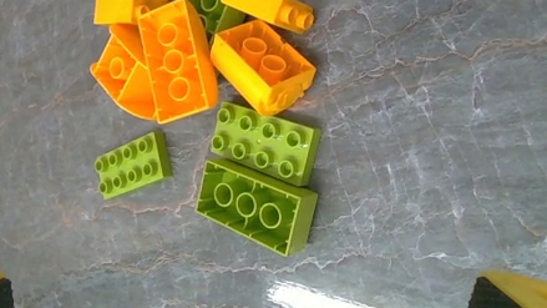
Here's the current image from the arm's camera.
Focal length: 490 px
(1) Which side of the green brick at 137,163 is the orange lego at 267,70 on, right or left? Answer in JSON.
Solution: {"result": "right"}
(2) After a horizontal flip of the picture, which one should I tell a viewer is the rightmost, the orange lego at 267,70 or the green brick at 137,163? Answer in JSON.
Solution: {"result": "the green brick"}
